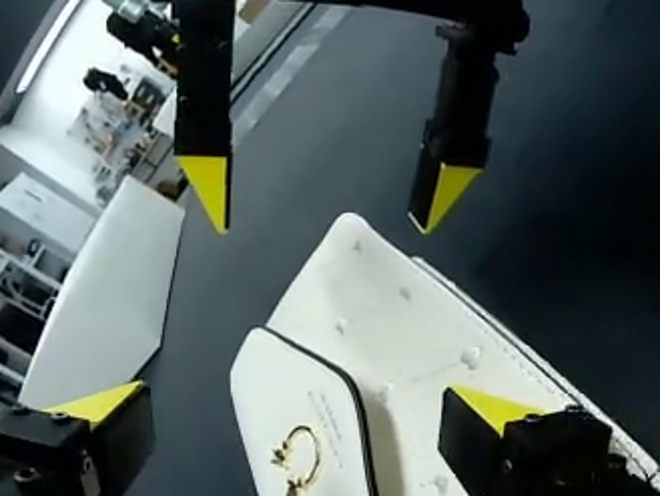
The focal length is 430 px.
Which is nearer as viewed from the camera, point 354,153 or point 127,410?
point 127,410

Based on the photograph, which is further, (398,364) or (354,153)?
(354,153)

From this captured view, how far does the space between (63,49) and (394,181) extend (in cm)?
609.5

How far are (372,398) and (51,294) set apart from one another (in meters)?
4.450

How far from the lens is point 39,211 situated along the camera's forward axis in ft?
13.417

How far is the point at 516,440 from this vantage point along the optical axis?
7.1 centimetres

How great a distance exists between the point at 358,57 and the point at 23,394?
74.6cm

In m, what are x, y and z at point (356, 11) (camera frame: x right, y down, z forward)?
(0.055, -0.433, 0.694)

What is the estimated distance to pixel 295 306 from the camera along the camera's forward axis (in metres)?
0.224

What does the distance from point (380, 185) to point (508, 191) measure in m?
0.126

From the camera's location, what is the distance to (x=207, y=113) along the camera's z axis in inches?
5.69

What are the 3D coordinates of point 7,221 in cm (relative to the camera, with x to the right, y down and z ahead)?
(-352.0, -28.5, 367.0)

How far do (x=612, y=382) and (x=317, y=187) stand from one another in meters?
0.333

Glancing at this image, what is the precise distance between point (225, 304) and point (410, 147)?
0.255m

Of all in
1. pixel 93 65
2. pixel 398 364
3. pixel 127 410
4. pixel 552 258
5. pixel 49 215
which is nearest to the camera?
pixel 127 410

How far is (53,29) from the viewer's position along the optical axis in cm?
437.3

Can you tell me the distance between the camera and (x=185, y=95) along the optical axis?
0.140m

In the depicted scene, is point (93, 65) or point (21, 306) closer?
point (21, 306)

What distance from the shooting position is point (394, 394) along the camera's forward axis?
0.470ft

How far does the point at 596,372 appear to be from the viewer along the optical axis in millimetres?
141

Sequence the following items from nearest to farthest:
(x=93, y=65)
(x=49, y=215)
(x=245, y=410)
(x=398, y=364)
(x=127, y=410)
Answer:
(x=127, y=410), (x=398, y=364), (x=245, y=410), (x=49, y=215), (x=93, y=65)

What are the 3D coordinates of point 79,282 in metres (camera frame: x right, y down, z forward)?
(-0.332, 0.046, 0.494)

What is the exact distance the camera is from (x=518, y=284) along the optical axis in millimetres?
194
